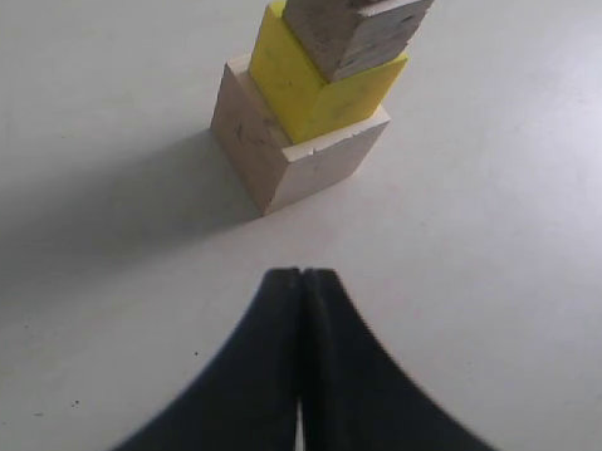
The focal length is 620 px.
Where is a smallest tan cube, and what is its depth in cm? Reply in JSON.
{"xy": [282, 172], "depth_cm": 37.3}
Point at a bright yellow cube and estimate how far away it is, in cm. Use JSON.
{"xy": [312, 106], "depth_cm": 33.5}
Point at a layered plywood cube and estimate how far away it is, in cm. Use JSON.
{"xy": [348, 33], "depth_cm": 29.0}
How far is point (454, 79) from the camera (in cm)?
53.9
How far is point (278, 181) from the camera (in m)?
0.384
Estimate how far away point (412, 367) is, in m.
0.401
